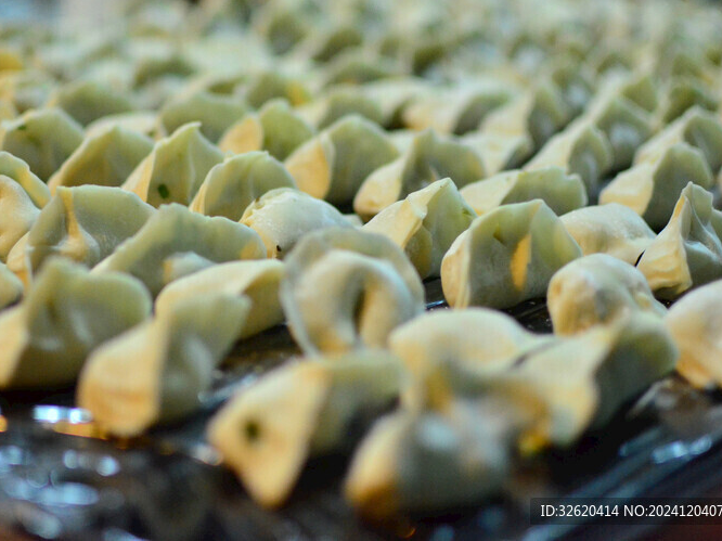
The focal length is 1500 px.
[INFO] distance from camera to the dumpling located at (299, 416): 16 inches
